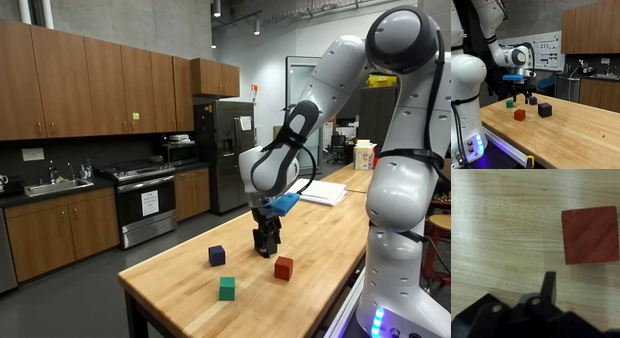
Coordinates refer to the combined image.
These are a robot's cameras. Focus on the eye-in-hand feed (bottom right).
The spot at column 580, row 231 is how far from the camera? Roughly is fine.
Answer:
Approx. 181 mm.
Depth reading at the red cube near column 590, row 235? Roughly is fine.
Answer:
Approx. 179 mm.
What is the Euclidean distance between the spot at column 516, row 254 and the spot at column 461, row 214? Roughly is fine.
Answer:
Approx. 78 mm.
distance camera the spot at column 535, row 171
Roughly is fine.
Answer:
Approx. 239 mm.
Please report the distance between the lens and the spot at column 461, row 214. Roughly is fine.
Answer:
Approx. 265 mm.
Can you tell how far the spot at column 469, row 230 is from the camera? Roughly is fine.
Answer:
Approx. 265 mm.
